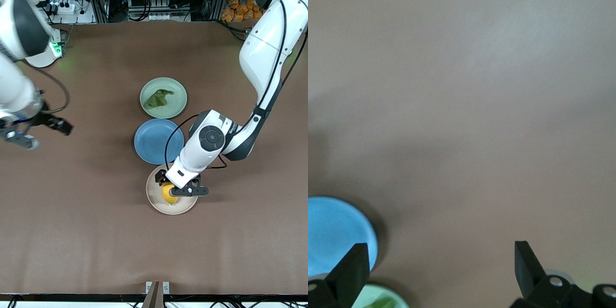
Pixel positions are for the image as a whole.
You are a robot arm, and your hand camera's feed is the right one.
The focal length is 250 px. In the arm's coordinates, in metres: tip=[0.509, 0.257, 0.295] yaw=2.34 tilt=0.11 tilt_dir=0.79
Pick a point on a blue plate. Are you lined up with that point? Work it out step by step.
Blue plate: pixel (319, 238)
Where the gripper would land: (450, 152)
Offset right in the image: about -0.256 m
Offset up in the image: about -0.164 m
Image right, in the arm's axes = (cos(yaw), sin(yaw)) = (cos(2.34), sin(2.34)) = (-0.696, 0.718)
Image up, in the arm's axes = (-sin(yaw), cos(yaw)) = (-0.718, -0.696)
Move = offset right * image right + offset up * image up = -0.256 * (-0.696, 0.718) + (-0.164) * (-0.718, -0.696) = (0.296, -0.070) m
Target = tip + move = (0.509, 0.257) + (0.296, -0.070) = (0.805, 0.187) m
Distance to move = sqrt(0.296^2 + (-0.070)^2) = 0.304 m
Lined up (within 0.02 m)? 0.304 >= 0.02, so no
